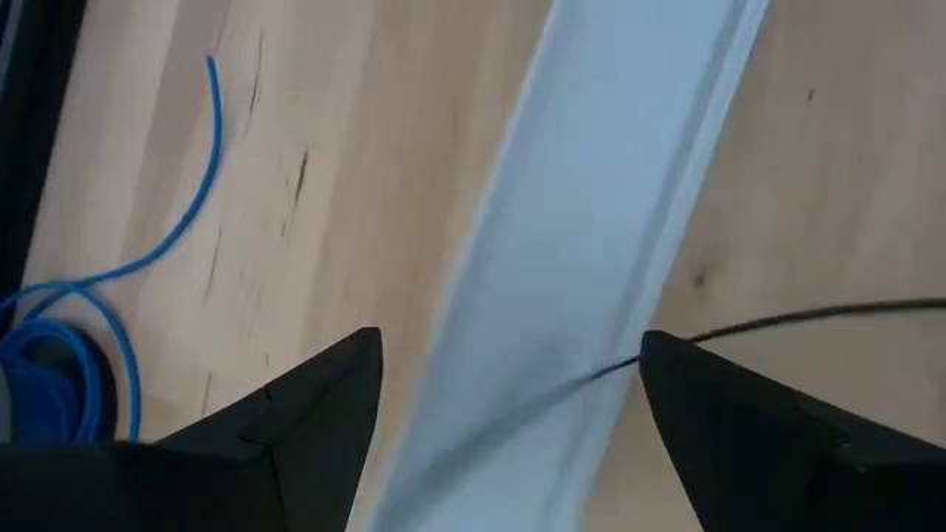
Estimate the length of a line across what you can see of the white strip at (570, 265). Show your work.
Actual span ≈ 5.6 cm
Endpoints: (476, 232), (658, 297)
Span in pixels = √((658 − 476)² + (297 − 232)²) = 193 px
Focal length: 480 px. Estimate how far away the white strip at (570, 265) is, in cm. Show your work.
Distance from the camera = focal length × actual span ÷ span in pixels = 480 × 5.6 ÷ 193 = 13.9 cm
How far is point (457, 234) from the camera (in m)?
0.150
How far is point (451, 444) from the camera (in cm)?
14.1
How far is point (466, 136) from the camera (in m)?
0.155
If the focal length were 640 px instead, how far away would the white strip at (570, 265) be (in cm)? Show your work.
Distance from the camera = focal length × actual span ÷ span in pixels = 640 × 5.6 ÷ 193 = 18.6 cm
